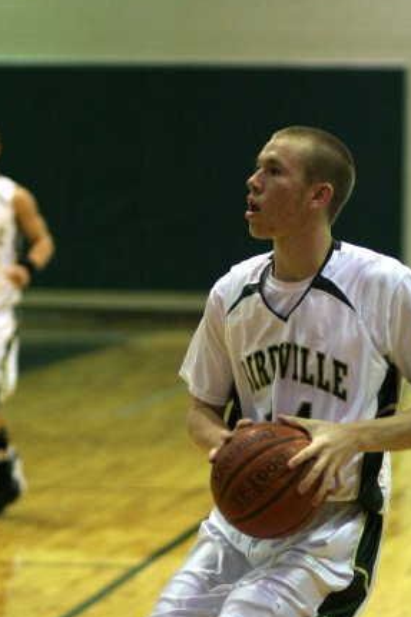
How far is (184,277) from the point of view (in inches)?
1132

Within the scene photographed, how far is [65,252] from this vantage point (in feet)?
95.1

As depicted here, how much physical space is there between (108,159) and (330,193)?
2228 centimetres

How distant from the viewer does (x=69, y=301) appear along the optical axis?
2918 centimetres

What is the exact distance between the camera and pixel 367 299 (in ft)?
22.7

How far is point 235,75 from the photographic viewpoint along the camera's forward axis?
2862cm

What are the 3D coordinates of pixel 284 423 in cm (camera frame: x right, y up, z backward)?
(17, -25, -665)

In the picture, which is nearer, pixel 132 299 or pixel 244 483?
pixel 244 483

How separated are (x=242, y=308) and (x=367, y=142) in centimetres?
2089

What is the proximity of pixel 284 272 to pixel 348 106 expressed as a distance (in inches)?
832

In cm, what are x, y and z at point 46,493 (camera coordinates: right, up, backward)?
(-83, -97, -1601)

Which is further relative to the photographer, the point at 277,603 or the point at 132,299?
the point at 132,299

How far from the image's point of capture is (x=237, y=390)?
23.9ft

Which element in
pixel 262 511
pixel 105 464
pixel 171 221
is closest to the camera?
pixel 262 511

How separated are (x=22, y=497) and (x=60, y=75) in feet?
45.0

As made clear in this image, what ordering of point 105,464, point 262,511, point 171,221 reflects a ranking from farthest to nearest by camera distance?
point 171,221 > point 105,464 > point 262,511

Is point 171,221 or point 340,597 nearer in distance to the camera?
point 340,597

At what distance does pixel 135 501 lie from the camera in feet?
51.3

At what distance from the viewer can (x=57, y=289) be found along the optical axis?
29.1 metres

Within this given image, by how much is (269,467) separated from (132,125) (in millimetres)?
22593

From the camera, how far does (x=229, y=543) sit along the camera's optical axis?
23.4 feet

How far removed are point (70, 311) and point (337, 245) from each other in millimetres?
22222

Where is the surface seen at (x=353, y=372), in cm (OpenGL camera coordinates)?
(33, -15, -690)
